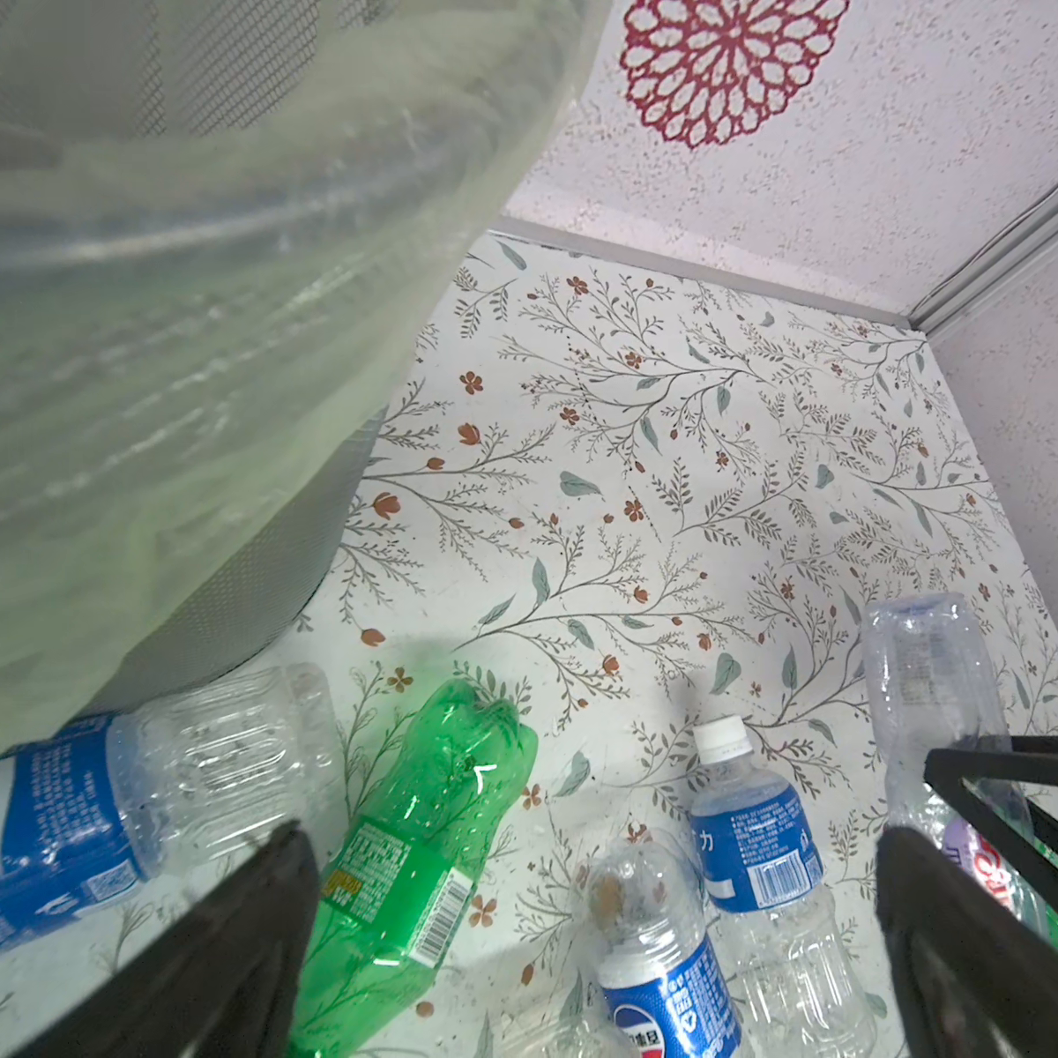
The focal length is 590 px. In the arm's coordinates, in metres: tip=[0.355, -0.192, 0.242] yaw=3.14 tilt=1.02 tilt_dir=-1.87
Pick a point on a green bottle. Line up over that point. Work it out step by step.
Green bottle: pixel (404, 872)
Going straight down, the gripper lands at: (424, 857)
Gap right in the image ~ -0.007 m
Gap up in the image ~ -0.005 m
Image right, in the arm's axes = (cos(yaw), sin(yaw)) = (cos(3.14), sin(3.14)) = (-1.000, 0.002)
Image up, in the arm's axes = (-sin(yaw), cos(yaw)) = (-0.002, -1.000)
Move = gap right * image right + gap up * image up = -0.007 * (-1.000, 0.002) + (-0.005) * (-0.002, -1.000) = (0.007, 0.005) m
Goal = tip + move = (0.355, -0.192) + (0.007, 0.005) = (0.362, -0.187) m
Length of the move = sqrt(0.007**2 + 0.005**2) = 0.009 m
Lined up already (within 0.02 m)? 0.009 < 0.02, so yes
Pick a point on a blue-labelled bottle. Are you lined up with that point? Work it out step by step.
Blue-labelled bottle: pixel (780, 942)
Going straight down, the gripper lands at: (424, 857)
Gap right in the image ~ 0.175 m
Gap up in the image ~ -0.036 m
Image right, in the arm's axes = (cos(yaw), sin(yaw)) = (cos(3.14), sin(3.14)) = (-1.000, 0.002)
Image up, in the arm's axes = (-sin(yaw), cos(yaw)) = (-0.002, -1.000)
Move = gap right * image right + gap up * image up = 0.175 * (-1.000, 0.002) + (-0.036) * (-0.002, -1.000) = (-0.175, 0.036) m
Goal = tip + move = (0.355, -0.192) + (-0.175, 0.036) = (0.180, -0.156) m
Length of the move = sqrt((-0.175)**2 + 0.036**2) = 0.179 m
Lined up (within 0.02 m)? 0.179 >= 0.02, so no
